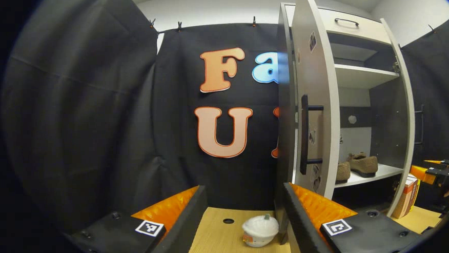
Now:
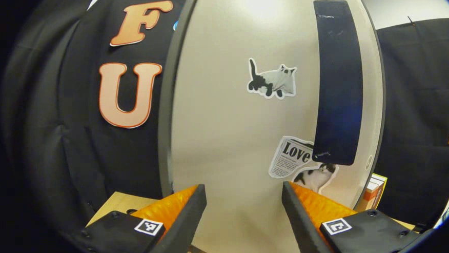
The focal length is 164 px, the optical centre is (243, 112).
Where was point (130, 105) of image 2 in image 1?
[229, 140]
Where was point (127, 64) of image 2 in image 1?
[222, 108]
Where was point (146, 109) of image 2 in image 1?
[243, 143]
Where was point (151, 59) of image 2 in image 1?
[242, 104]
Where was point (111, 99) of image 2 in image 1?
[210, 136]
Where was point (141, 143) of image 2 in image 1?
[237, 168]
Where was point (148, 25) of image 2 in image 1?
[230, 74]
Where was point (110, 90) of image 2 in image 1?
[208, 128]
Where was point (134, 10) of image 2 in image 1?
[210, 57]
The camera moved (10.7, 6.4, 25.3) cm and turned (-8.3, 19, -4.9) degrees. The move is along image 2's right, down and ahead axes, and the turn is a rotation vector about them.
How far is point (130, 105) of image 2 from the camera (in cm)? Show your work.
Match in image 1: (229, 140)
Lens distortion: too large to triangulate
Depth ~ 59.9 cm
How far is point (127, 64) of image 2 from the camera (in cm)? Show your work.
Match in image 1: (222, 108)
Lens distortion: too large to triangulate
Depth ~ 56.9 cm
